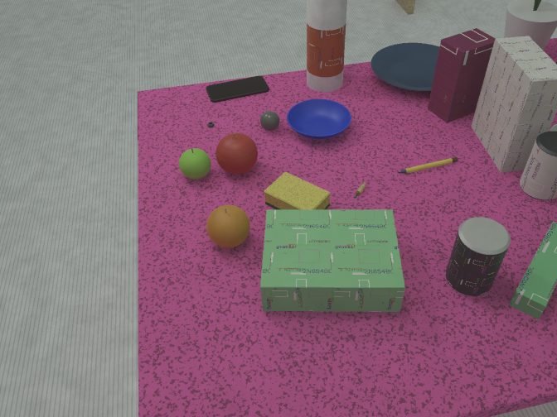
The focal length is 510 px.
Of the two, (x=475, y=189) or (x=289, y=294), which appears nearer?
(x=289, y=294)

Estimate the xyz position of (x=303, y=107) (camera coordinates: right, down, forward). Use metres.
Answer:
(0.056, -0.226, 1.137)

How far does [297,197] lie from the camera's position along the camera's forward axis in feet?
3.003

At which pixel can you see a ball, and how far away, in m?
[269,120], 1.085 m

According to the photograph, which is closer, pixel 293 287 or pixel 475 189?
pixel 293 287

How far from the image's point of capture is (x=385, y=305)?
2.512 ft

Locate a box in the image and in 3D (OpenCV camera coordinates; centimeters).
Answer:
(517, 101), at (42.8, -19.2, 90.0)

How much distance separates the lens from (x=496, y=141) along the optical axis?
991 millimetres

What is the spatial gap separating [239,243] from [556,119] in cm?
76.8

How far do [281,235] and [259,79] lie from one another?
0.567m

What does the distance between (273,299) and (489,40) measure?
0.698 m

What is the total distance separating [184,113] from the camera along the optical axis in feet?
3.851

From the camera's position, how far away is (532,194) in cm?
92.9

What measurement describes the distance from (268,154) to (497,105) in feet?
1.510

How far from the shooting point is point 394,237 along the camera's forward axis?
80.1cm

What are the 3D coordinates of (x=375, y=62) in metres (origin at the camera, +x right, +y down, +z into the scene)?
(0.243, -0.365, 1.268)

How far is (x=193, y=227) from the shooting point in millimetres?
920

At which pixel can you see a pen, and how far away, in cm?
(429, 165), 100.2 cm

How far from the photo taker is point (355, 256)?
0.777 meters
